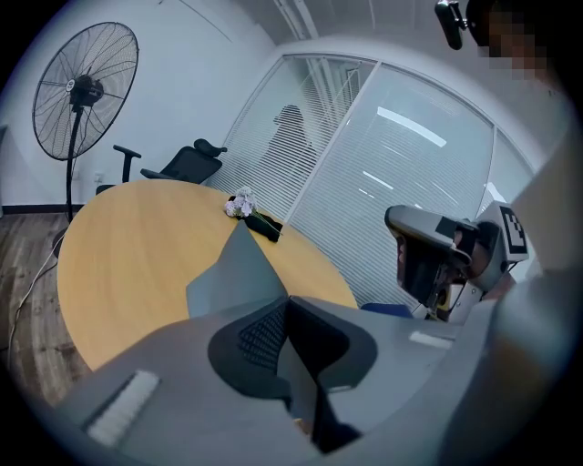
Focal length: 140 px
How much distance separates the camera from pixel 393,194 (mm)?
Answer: ~703 mm
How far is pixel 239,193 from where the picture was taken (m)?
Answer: ~0.568 m
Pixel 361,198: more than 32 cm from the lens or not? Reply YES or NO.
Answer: YES
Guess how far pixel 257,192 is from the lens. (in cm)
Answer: ~112.3 cm
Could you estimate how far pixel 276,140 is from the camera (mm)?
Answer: ~1035 mm
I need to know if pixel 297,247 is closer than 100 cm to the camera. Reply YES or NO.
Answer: YES
